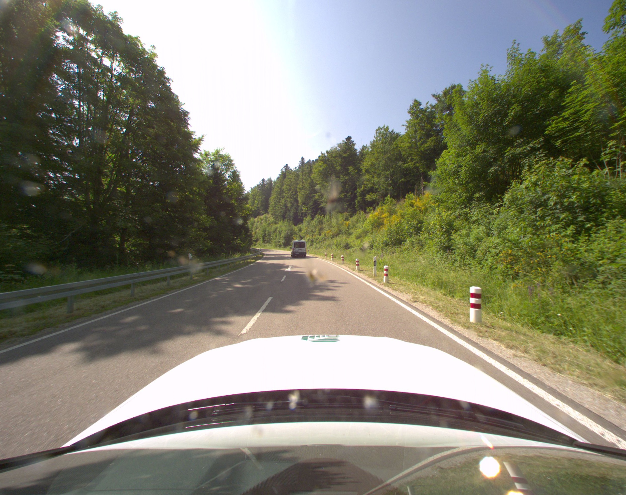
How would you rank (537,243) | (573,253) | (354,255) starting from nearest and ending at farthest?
(573,253)
(537,243)
(354,255)

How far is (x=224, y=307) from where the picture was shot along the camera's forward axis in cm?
622

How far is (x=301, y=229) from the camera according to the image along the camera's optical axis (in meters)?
77.6

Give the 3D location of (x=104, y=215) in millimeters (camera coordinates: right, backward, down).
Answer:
(-17878, -19686, -2512)

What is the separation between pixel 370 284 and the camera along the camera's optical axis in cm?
940

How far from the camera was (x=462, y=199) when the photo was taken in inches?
671

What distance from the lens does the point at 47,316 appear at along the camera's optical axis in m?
5.28

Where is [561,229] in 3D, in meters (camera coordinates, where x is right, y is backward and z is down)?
(7.14, -6.85, -0.46)

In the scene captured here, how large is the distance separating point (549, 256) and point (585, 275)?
0.76 metres

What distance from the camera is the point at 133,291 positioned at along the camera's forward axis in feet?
29.7

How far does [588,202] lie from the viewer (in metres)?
6.75

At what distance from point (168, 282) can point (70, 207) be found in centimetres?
1127

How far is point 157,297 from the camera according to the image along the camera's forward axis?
7806 mm

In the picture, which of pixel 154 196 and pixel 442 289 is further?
pixel 154 196

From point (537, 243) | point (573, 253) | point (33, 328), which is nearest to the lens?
point (33, 328)

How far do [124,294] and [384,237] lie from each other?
21.8m

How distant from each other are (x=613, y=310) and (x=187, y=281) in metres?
13.0

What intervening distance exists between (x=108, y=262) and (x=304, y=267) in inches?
555

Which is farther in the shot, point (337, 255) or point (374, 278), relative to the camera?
point (337, 255)

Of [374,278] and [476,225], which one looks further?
[476,225]

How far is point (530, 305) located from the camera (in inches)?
196

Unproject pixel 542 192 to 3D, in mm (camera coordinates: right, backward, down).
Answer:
(7507, -7799, -1765)

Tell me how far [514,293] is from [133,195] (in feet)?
92.6
